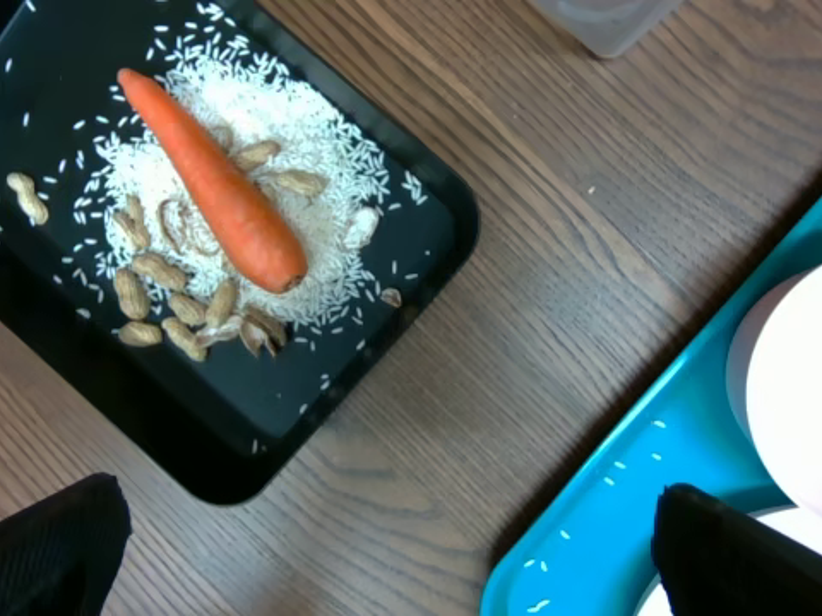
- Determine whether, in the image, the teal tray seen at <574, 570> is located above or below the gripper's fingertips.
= below
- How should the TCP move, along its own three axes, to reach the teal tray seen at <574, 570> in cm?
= 9.2 to the right, 16.7 down and 12.0 forward
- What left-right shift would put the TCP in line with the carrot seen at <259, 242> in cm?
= 5.7 to the left
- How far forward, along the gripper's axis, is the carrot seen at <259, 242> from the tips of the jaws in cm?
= 15.9
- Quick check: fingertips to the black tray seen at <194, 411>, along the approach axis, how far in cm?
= 16.7
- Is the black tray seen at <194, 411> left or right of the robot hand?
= left
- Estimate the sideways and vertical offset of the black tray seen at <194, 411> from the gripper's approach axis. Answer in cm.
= 10.3 to the left and 10.4 down
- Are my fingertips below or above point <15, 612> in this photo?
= above
